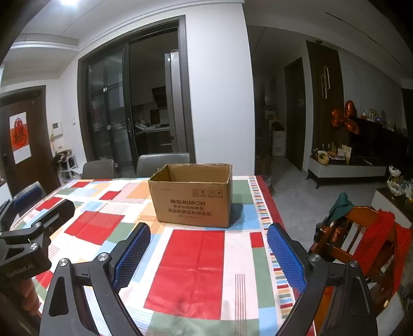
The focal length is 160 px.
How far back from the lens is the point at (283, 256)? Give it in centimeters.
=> 8.5 cm, roughly.
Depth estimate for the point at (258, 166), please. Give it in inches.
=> The depth is 83.1 in.
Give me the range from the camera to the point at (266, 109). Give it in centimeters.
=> 360.8 cm, roughly.
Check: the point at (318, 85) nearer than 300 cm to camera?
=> yes
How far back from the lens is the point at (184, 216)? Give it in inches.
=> Roughly 18.4 in.
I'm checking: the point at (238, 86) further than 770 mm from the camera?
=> yes
